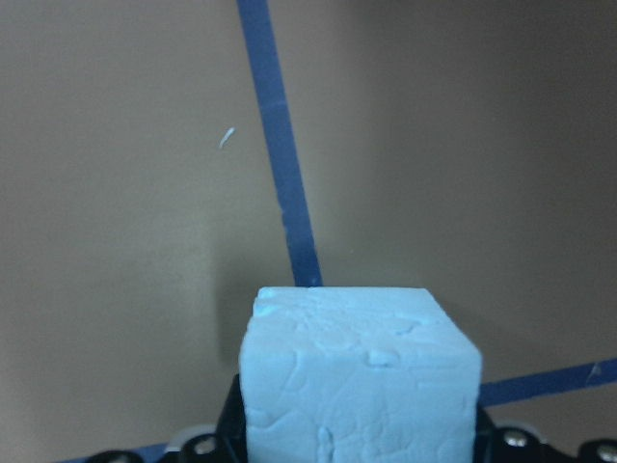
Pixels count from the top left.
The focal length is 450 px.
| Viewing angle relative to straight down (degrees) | 9 deg |
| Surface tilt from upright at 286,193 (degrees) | 90 deg |
